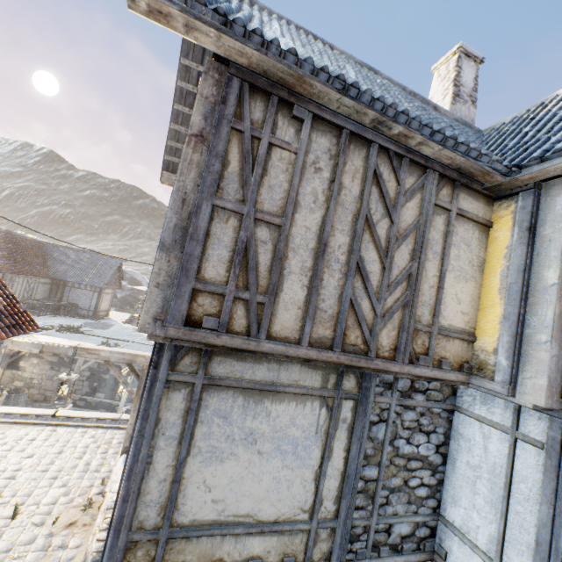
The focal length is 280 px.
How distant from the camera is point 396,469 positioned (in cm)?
445

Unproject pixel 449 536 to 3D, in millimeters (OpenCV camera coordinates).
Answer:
(2700, 4110, 4512)

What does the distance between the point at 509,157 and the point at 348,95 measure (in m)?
2.94

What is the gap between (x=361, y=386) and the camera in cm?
423

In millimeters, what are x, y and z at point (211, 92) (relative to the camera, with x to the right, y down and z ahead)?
(-757, -2044, 3049)

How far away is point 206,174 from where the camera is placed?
2941 millimetres

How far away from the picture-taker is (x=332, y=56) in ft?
17.1

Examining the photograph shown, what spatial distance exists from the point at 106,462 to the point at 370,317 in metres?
7.40

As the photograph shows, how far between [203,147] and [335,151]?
1.61m

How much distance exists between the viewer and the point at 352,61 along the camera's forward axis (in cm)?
579

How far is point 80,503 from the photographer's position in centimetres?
548

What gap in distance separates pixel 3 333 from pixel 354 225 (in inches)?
246

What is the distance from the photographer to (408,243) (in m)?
3.87

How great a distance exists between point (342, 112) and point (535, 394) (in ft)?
13.8

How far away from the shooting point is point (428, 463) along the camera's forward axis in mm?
4676

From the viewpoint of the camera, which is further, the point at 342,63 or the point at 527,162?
the point at 342,63

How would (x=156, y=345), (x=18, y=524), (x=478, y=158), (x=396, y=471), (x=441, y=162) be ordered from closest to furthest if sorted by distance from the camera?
(x=156, y=345) < (x=478, y=158) < (x=441, y=162) < (x=396, y=471) < (x=18, y=524)

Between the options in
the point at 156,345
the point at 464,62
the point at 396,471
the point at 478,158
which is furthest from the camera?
the point at 464,62

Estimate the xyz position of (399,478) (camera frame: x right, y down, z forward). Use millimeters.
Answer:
(1894, 3138, 4473)

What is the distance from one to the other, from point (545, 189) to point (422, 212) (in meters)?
1.73

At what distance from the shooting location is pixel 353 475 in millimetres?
4145

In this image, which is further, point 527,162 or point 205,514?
point 527,162

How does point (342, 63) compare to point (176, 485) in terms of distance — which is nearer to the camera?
point (176, 485)
